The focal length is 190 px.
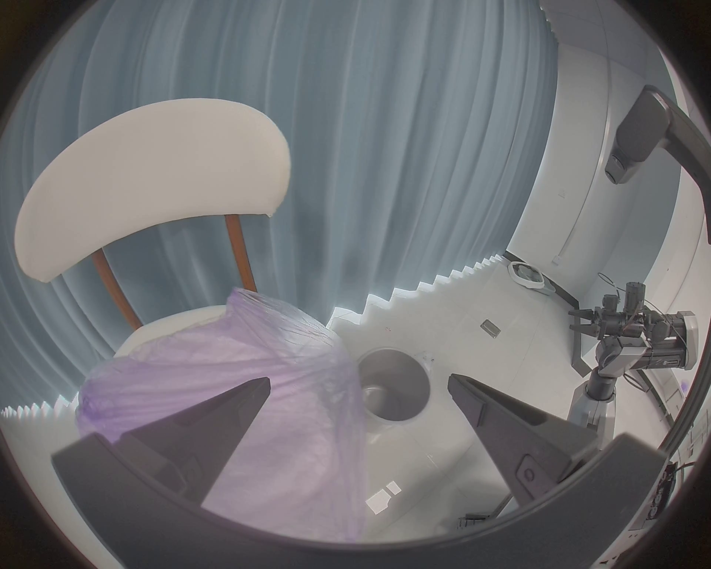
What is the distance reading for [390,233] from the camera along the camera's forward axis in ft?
2.807

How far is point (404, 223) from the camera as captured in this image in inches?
31.53

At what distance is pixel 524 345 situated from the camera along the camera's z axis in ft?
2.998

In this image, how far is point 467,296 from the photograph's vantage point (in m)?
1.255

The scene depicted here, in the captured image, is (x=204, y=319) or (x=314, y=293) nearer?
(x=204, y=319)

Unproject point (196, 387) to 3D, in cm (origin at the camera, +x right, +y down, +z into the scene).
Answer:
(-20.5, 13.1, 18.6)

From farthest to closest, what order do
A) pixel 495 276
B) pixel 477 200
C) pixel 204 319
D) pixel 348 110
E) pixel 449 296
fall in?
pixel 495 276, pixel 449 296, pixel 477 200, pixel 348 110, pixel 204 319

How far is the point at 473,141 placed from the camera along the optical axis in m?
0.675

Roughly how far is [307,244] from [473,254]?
1392 mm

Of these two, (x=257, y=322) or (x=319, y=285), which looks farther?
(x=319, y=285)

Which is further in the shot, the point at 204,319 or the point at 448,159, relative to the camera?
the point at 448,159

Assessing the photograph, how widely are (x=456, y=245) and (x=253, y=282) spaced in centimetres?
120.7

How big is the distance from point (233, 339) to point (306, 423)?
0.164m

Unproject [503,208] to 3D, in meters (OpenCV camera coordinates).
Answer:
(1.205, -0.624, 1.253)

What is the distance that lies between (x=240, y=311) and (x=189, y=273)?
0.295 m

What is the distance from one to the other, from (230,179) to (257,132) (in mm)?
71

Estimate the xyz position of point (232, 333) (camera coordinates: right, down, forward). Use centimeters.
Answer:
(-19.3, 7.5, 26.6)

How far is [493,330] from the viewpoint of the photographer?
1011 millimetres

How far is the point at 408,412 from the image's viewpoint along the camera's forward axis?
20.42 inches

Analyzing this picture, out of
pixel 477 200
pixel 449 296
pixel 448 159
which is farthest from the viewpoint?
pixel 449 296

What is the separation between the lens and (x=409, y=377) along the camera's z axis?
56.4cm

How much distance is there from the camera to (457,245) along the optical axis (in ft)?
3.872

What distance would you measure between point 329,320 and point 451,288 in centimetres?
92.2
